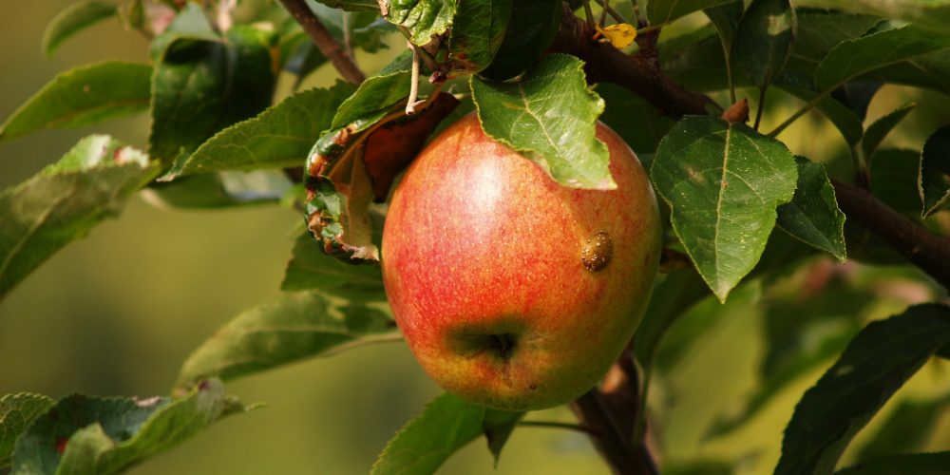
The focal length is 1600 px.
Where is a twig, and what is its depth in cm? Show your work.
Location: (413, 81)
Endpoints: (411, 114), (415, 46)
Span in pixels = √((415 − 411)² + (114 − 46)²) = 68 px
Actual span ≈ 1.7 cm
Depth = focal length × actual span ÷ span in pixels = 1600 × 1.7 ÷ 68 = 40.0 cm
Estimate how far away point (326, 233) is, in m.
0.410
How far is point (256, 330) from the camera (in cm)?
54.2
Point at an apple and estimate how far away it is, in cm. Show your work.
Location: (516, 268)
Endpoints: (388, 214), (638, 322)
Span in pixels = √((638 − 388)² + (322 − 214)²) = 272 px
Actual span ≈ 6.7 cm
Depth = focal length × actual span ÷ span in pixels = 1600 × 6.7 ÷ 272 = 39.4 cm
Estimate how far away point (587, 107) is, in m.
0.374
